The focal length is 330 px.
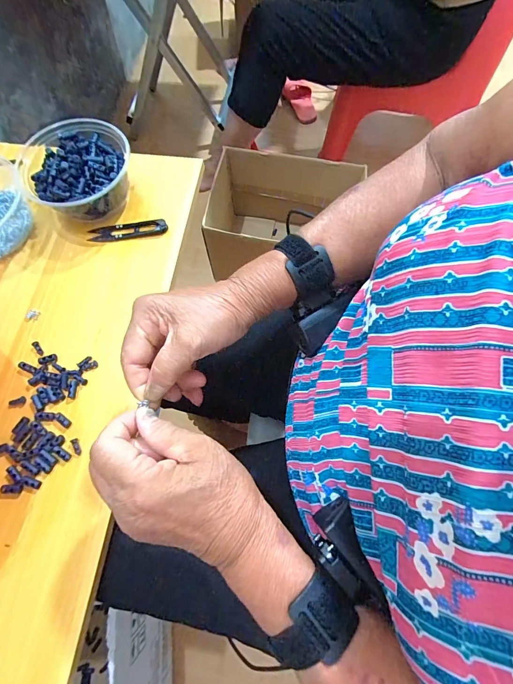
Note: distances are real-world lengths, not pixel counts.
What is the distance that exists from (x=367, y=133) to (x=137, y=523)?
3.764 ft

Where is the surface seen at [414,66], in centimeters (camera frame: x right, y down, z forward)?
(36.8, -63.9, 77.5)

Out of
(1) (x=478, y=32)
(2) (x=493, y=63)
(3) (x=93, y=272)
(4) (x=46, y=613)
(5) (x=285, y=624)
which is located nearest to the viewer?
(5) (x=285, y=624)

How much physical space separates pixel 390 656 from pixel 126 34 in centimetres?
163.0

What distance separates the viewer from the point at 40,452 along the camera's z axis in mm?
336

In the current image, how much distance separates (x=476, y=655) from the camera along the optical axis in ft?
0.435

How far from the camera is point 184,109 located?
1.268m

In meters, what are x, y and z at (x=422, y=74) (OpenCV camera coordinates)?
(0.394, -0.633, 0.791)

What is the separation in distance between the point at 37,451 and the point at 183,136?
138.2 cm

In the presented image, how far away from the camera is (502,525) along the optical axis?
13.2cm

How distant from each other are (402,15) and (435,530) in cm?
95.6

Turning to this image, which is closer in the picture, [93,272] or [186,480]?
[186,480]

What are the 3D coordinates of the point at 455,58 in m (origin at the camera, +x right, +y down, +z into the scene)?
(0.454, -0.646, 0.761)

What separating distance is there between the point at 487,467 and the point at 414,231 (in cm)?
13.0

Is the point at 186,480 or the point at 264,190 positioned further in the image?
the point at 264,190

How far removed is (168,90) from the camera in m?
1.209

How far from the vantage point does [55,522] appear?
32.3cm

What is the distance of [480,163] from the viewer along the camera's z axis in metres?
0.220

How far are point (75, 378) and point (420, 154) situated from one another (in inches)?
15.39

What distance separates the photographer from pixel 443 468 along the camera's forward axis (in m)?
0.153

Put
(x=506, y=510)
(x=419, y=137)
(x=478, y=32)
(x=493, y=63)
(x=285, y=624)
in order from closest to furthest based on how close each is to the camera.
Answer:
(x=506, y=510)
(x=285, y=624)
(x=478, y=32)
(x=493, y=63)
(x=419, y=137)

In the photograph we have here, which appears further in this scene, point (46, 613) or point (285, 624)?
point (46, 613)

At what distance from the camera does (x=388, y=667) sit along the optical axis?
0.190 metres
